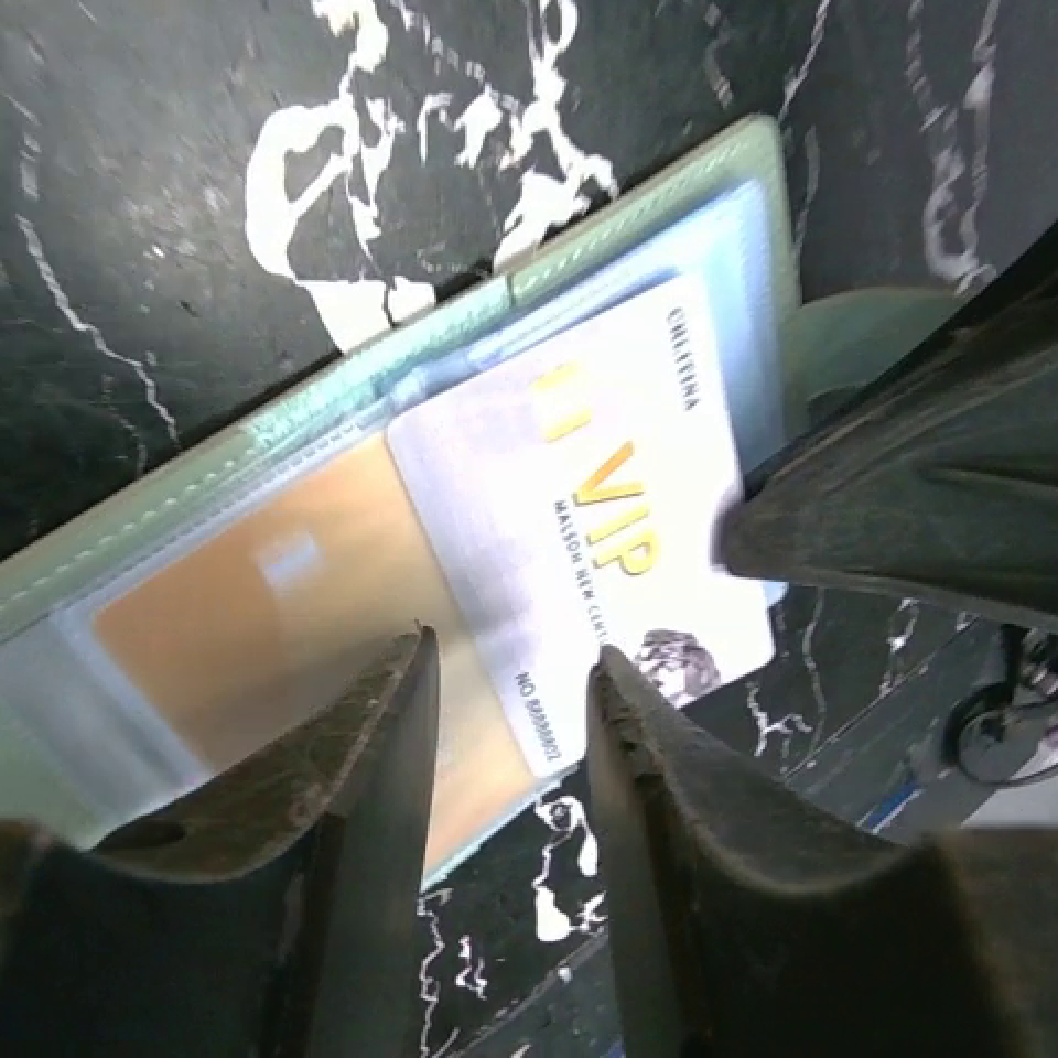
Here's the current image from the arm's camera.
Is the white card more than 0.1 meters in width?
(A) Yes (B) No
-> B
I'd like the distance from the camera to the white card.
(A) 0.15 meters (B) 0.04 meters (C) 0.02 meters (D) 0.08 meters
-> A
